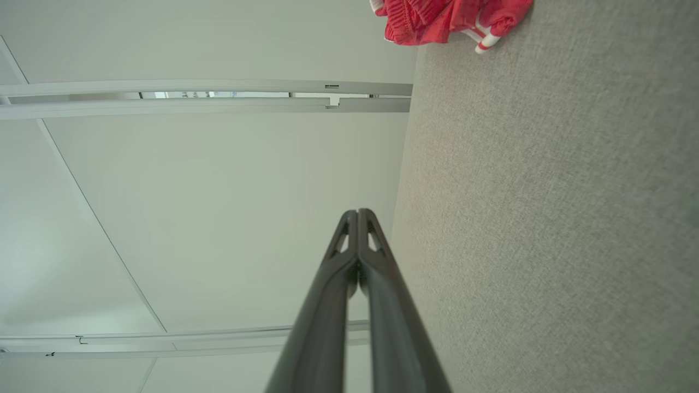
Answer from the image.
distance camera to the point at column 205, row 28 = 60.5 cm.
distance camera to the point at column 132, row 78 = 64.2 cm.
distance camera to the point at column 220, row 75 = 66.1 cm.
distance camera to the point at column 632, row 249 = 11.9 cm.
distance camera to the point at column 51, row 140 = 67.4 cm.
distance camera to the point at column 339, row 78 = 69.6 cm.
